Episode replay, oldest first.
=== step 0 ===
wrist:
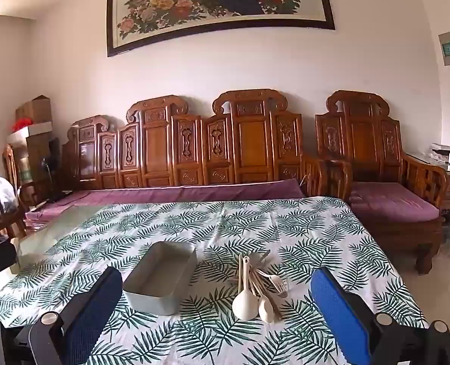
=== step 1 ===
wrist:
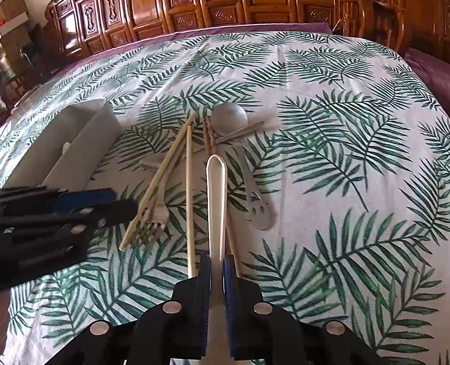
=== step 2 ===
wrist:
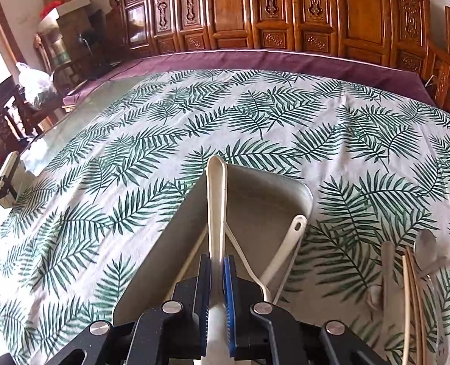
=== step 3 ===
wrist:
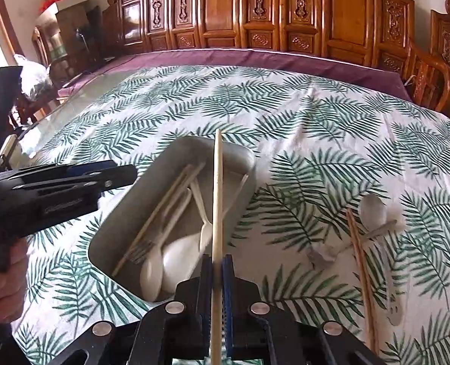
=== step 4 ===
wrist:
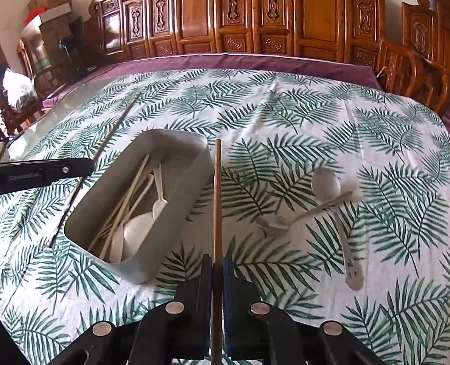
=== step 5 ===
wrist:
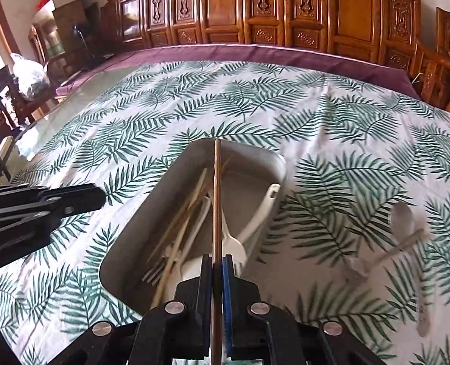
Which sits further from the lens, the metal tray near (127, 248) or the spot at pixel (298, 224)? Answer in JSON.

{"answer": "spot at pixel (298, 224)"}

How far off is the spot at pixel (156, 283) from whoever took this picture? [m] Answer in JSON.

{"answer_m": 0.221}

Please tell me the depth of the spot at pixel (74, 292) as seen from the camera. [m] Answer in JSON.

{"answer_m": 0.219}

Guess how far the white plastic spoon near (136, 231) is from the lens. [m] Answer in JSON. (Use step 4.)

{"answer_m": 0.250}

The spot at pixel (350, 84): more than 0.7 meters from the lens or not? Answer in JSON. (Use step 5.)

{"answer": false}

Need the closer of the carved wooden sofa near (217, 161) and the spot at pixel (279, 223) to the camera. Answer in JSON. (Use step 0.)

{"answer": "spot at pixel (279, 223)"}

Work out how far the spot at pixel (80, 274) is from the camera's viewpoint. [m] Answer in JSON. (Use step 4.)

{"answer_m": 0.243}

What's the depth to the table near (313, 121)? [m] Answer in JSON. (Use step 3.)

{"answer_m": 0.408}

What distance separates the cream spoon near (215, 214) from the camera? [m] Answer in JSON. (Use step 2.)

{"answer_m": 0.141}

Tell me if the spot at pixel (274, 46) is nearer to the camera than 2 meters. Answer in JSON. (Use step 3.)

{"answer": true}

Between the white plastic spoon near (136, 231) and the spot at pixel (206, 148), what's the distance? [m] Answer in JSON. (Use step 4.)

{"answer_m": 0.135}

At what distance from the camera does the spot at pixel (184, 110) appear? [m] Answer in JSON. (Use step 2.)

{"answer_m": 0.482}

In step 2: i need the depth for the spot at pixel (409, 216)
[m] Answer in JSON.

{"answer_m": 0.230}

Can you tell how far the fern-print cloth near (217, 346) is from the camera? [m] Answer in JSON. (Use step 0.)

{"answer_m": 0.329}

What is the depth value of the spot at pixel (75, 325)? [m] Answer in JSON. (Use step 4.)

{"answer_m": 0.194}

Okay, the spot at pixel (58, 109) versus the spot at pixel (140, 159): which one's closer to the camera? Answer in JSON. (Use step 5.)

{"answer": "spot at pixel (140, 159)"}

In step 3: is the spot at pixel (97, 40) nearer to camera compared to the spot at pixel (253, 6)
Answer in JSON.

{"answer": false}

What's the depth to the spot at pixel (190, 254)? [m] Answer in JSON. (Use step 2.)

{"answer_m": 0.250}

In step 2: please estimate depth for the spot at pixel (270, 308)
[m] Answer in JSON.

{"answer_m": 0.076}

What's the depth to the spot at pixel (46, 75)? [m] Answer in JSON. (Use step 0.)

{"answer_m": 1.742}

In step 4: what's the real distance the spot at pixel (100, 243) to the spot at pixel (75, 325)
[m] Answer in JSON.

{"answer_m": 0.118}

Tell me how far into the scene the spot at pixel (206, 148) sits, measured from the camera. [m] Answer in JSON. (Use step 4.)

{"answer_m": 0.299}

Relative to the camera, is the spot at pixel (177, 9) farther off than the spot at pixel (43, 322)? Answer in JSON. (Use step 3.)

{"answer": true}

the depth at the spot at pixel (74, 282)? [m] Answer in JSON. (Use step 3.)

{"answer_m": 0.237}

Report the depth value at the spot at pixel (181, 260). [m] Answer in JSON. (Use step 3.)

{"answer_m": 0.223}

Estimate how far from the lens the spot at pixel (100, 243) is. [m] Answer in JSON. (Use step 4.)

{"answer_m": 0.272}

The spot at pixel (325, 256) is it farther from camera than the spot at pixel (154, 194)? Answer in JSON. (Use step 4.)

{"answer": false}

